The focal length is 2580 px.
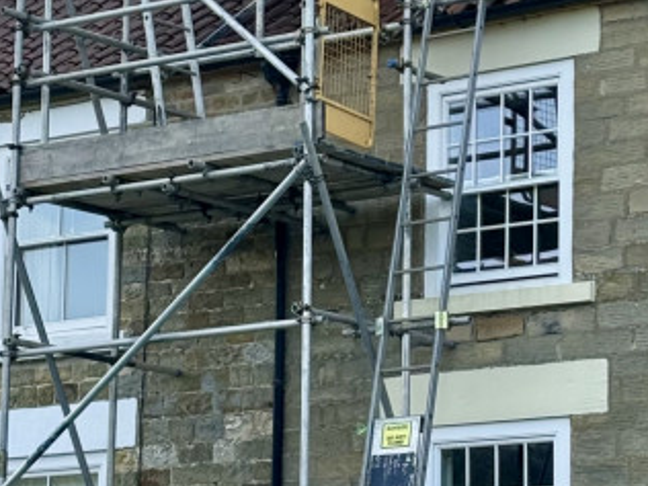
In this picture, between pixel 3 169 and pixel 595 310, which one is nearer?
pixel 595 310

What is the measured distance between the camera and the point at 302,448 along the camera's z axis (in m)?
16.3

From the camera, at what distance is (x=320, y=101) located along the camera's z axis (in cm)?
1669

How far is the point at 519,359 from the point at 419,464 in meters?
1.37

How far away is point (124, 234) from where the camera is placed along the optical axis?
19220mm

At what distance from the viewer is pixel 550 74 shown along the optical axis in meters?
17.4

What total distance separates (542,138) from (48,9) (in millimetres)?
3787

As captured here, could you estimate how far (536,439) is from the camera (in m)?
16.9

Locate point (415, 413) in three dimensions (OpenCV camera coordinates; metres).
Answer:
(0.62, 1.15, 17.51)

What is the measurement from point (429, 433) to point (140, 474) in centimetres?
309

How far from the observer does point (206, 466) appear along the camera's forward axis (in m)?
18.4

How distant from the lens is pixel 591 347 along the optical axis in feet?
54.9

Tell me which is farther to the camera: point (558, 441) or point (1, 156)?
point (1, 156)

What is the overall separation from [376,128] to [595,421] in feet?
9.16

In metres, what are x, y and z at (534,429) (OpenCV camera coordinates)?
(1.37, 1.22, 16.93)

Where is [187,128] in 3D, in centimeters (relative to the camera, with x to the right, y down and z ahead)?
(-90, -76, 1705)

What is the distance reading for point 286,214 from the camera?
18.2m

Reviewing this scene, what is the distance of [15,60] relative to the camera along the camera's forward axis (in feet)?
62.2

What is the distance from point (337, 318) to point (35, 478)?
12.9 ft

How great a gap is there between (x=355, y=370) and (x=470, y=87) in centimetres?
221
